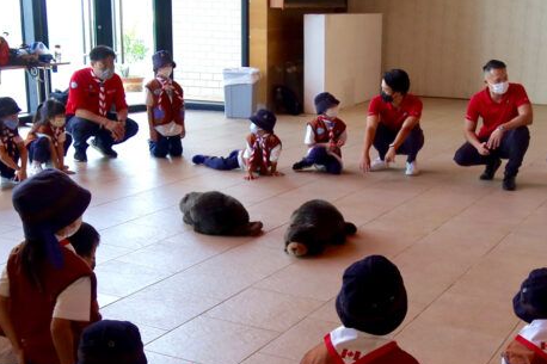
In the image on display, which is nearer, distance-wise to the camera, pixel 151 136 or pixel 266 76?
pixel 151 136

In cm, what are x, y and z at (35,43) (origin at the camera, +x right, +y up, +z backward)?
(-244, 141, -913)

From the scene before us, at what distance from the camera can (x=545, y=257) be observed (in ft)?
16.1

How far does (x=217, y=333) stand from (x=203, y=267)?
980mm

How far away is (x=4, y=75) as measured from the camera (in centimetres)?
1005

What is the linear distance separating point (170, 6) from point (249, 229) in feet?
20.5

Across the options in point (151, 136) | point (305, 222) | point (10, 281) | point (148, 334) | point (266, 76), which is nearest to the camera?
point (10, 281)

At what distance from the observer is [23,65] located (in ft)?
27.8

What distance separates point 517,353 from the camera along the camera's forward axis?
7.95 ft

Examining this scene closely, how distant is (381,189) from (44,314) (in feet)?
13.9

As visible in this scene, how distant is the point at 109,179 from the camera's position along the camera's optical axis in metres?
6.94

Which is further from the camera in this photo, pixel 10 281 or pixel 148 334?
pixel 148 334

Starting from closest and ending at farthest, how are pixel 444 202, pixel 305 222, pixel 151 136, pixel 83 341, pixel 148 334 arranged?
pixel 83 341
pixel 148 334
pixel 305 222
pixel 444 202
pixel 151 136

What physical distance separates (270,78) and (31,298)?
8046 millimetres

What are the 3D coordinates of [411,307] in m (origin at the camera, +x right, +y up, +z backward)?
(0.67, -0.61, -4.09)

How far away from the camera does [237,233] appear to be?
5.31 meters

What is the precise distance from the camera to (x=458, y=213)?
234 inches

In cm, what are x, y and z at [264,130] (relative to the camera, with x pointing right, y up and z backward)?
(-7, 41, -698)

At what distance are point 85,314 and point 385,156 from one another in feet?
16.6

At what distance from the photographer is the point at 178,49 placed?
11054 mm

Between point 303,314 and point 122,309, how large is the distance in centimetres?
85

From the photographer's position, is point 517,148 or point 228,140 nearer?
point 517,148

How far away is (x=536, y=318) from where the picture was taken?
7.96 ft
